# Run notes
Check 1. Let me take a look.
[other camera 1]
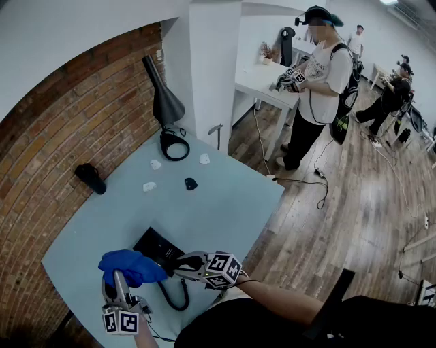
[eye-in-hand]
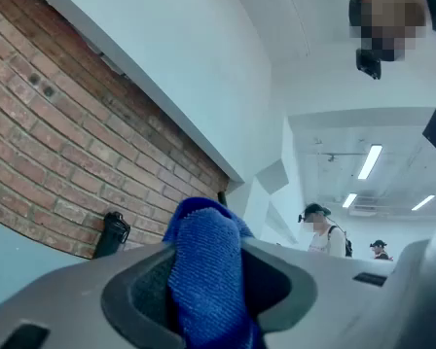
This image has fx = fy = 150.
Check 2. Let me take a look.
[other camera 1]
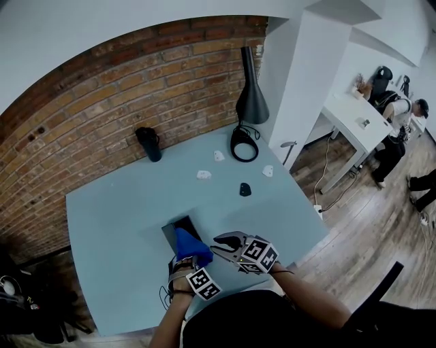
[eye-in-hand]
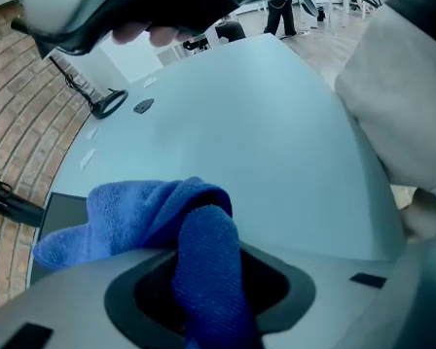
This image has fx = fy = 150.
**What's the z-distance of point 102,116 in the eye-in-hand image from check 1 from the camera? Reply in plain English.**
Depth: 40.8 cm.

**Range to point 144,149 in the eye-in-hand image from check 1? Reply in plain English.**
56.1 cm from the camera.

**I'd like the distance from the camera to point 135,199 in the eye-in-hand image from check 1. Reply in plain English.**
It's roughly 54.0 cm from the lens.

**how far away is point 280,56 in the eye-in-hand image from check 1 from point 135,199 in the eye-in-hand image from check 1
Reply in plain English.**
221.2 cm or so.

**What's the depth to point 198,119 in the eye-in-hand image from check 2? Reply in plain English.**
The depth is 24.4 cm.

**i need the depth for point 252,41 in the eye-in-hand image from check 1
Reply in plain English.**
116.1 cm.

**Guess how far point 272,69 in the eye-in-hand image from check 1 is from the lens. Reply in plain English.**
Point 272,69 in the eye-in-hand image from check 1 sits about 162.6 cm away.

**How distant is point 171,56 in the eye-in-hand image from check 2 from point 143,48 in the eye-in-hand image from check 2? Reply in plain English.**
That's roughly 109.4 cm.

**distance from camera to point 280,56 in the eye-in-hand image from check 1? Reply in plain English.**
Close to 150.5 cm.

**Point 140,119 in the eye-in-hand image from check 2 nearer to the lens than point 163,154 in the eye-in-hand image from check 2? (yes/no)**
no

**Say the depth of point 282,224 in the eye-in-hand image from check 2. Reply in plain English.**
Estimated at 14.0 cm.

